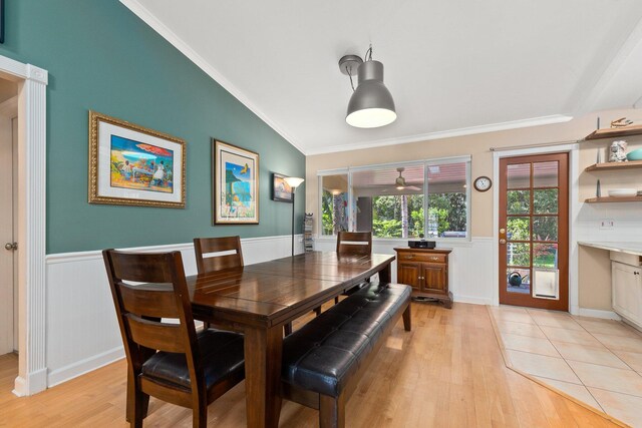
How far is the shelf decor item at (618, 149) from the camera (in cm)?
300.4
